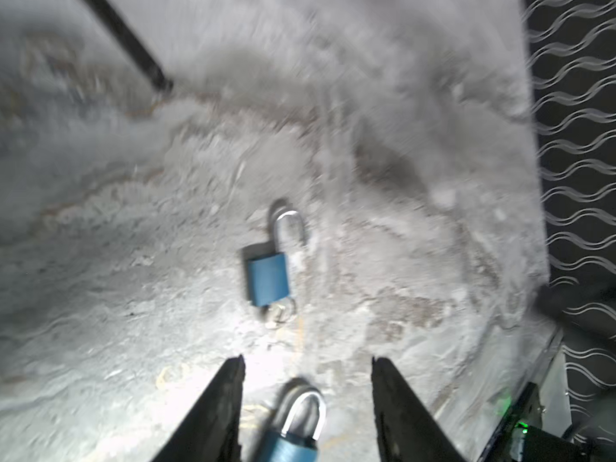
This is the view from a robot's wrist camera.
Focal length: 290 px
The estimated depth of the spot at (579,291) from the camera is 5.7 inches.
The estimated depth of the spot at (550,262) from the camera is 22.8 inches.
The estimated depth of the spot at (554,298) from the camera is 5.9 inches.
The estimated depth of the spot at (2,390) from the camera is 4.3 inches.
